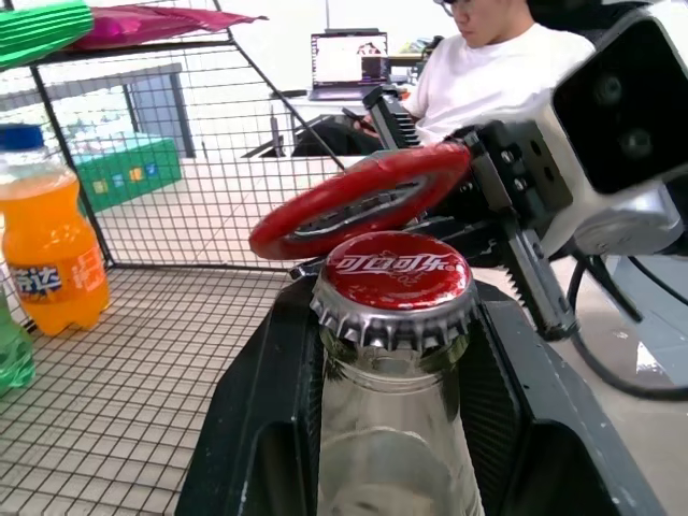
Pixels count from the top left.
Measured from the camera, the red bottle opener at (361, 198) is 6.9cm away.
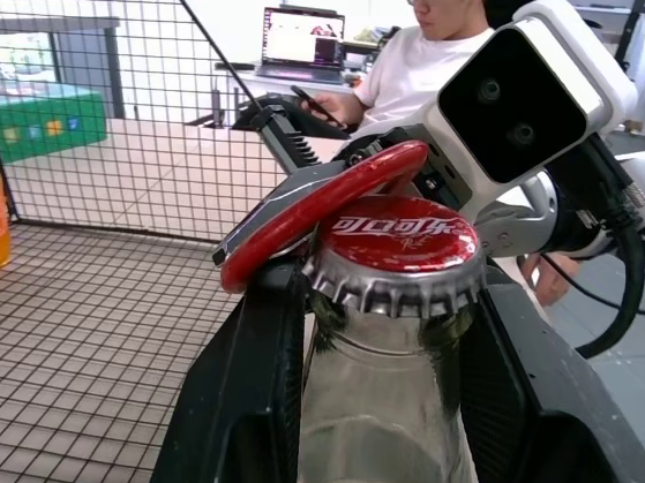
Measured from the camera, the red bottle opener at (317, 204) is 7.9cm away.
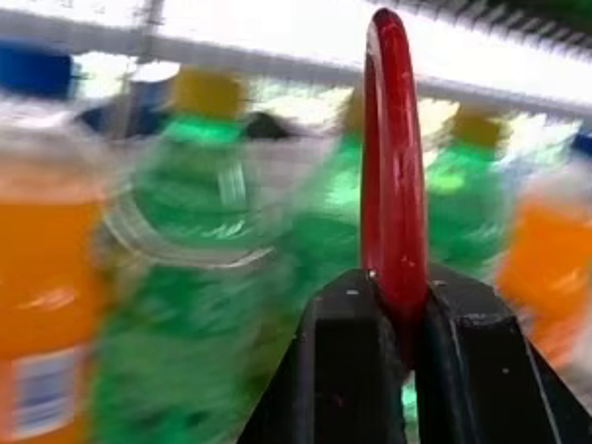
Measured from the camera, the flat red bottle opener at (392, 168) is 8.8cm away.
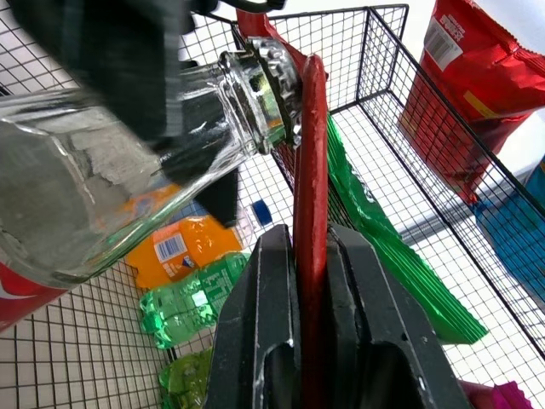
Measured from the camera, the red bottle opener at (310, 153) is 7.5cm away.
